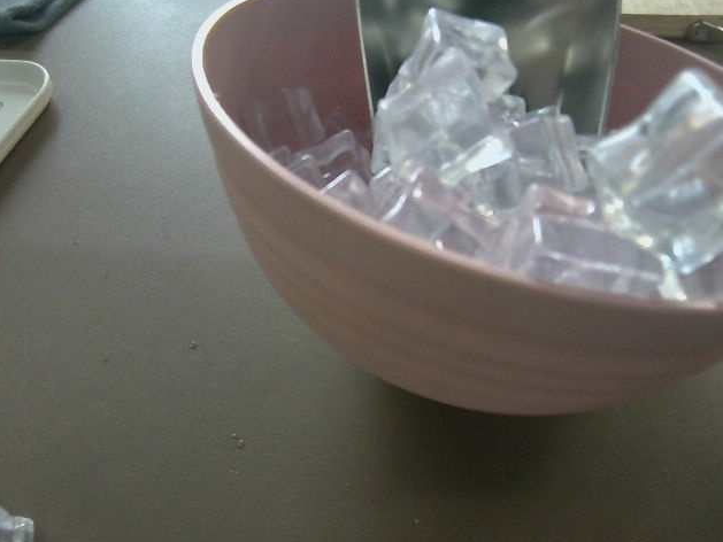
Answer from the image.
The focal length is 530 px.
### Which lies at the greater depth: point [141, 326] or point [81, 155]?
point [81, 155]

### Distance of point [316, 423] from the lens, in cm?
around 21.4 centimeters

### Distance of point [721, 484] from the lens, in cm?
around 19.3 centimeters

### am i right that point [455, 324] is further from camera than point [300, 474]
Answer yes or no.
no

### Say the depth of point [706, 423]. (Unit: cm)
around 20.6 centimeters

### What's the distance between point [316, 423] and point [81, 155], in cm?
around 22.2 centimeters

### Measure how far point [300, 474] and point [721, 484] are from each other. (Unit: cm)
around 15.5 centimeters

